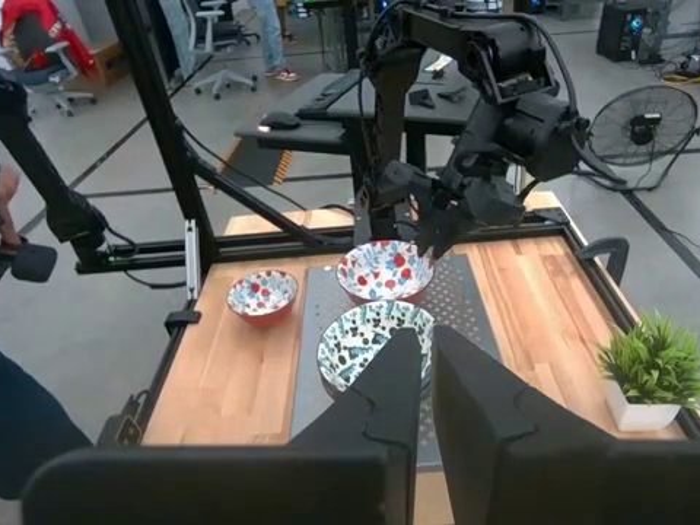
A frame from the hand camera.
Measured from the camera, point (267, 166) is 3.34 metres away.
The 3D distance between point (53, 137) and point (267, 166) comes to 2.14 metres.
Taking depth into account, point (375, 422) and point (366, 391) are 0.01 metres apart.
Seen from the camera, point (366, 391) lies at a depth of 0.08 metres.
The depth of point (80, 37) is 4.86 metres.
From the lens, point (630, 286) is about 2.01 metres away.
